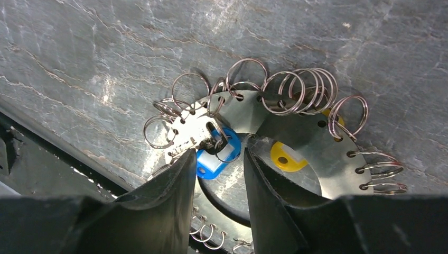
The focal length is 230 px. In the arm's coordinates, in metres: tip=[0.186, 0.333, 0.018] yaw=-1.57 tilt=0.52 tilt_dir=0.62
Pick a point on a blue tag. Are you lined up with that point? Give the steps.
Blue tag: at (210, 166)
Spot straight below the gripper: (219, 154)
Error right in the picture ≈ -0.007 m
Error up in the picture ≈ -0.010 m
Picture right, in the arm's axes = (cos(yaw), sin(yaw)) = (cos(-1.57), sin(-1.57)) = (0.001, -1.000)
Picture up, in the arm's axes = (-sin(yaw), cos(yaw)) = (1.000, 0.001)
Move = error right × picture right + error up × picture up = -0.007 × (0.001, -1.000) + (-0.010) × (1.000, 0.001) = (-0.010, 0.007) m
New position = tip + move = (0.186, 0.333) + (-0.010, 0.007) = (0.176, 0.340) m
Distance to move = √((-0.010)² + 0.007²) = 0.012 m
Lined up (within 0.02 m)? 0.012 < 0.02, so yes
